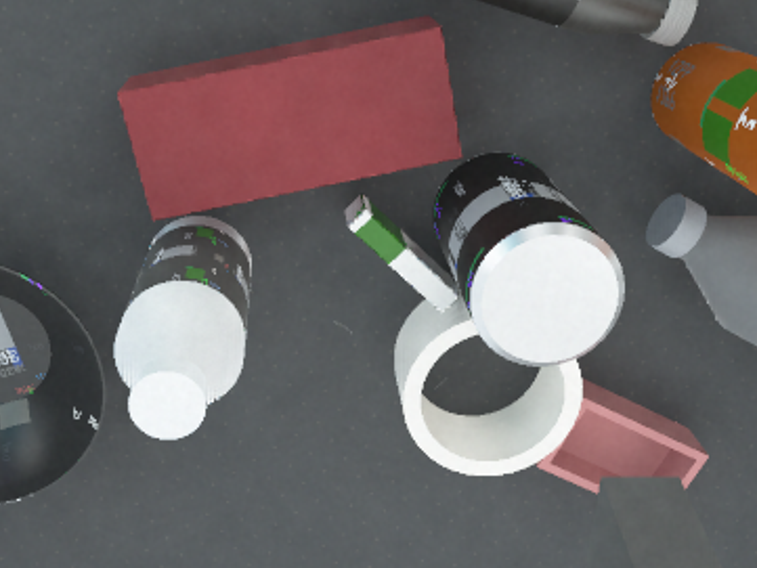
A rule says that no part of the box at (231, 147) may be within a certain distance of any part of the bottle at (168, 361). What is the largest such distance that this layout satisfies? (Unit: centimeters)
1.4

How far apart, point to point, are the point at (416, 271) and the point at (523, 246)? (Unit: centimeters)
10.9

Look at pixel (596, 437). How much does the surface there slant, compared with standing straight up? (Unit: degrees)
90

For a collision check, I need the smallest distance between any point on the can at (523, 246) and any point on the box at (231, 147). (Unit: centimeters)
1.5

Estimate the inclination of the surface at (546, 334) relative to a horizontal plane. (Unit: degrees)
0

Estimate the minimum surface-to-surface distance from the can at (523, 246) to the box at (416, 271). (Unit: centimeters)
0.9

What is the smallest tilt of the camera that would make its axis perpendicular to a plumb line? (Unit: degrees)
67

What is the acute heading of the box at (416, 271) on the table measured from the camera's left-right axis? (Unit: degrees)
45

